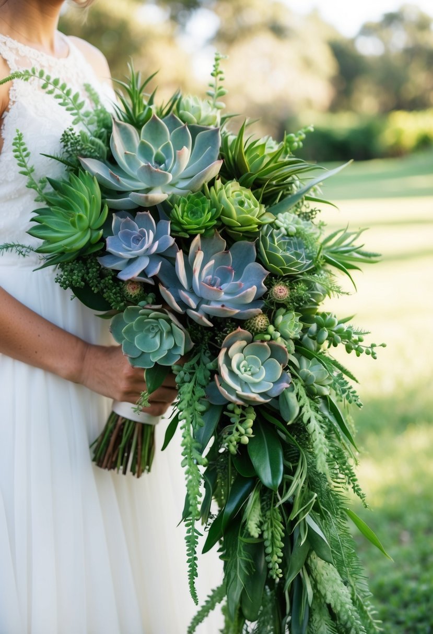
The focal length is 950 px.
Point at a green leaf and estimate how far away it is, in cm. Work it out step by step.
Location: (254, 581)
Edge pixels: (250, 621), (258, 543)
Apparent size = √((258 − 250)² + (621 − 543)²) = 78 px
Actual size ≈ 8.9 cm
Depth = focal length × actual size / apparent size = 950 × 8.9 / 78 = 108.4 cm
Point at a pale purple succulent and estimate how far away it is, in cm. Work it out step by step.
Location: (214, 281)
Edge pixels: (162, 282), (264, 279)
Apparent size = √((264 − 162)² + (282 − 279)²) = 102 px
Actual size ≈ 11.1 cm
Depth = focal length × actual size / apparent size = 950 × 11.1 / 102 = 103.4 cm
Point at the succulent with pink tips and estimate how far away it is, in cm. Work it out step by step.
Location: (156, 161)
Edge pixels: (96, 178), (220, 143)
Apparent size = √((220 − 96)² + (178 − 143)²) = 129 px
Actual size ≈ 14.6 cm
Depth = focal length × actual size / apparent size = 950 × 14.6 / 129 = 107.5 cm
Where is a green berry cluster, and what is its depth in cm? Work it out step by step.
Location: (338, 334)
Edge pixels: (309, 326), (384, 346)
Apparent size = √((384 − 309)² + (346 − 326)²) = 78 px
Actual size ≈ 8.7 cm
Depth = focal length × actual size / apparent size = 950 × 8.7 / 78 = 106.0 cm
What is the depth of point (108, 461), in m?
1.24
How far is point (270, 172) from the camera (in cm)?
112.1
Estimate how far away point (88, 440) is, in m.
1.26
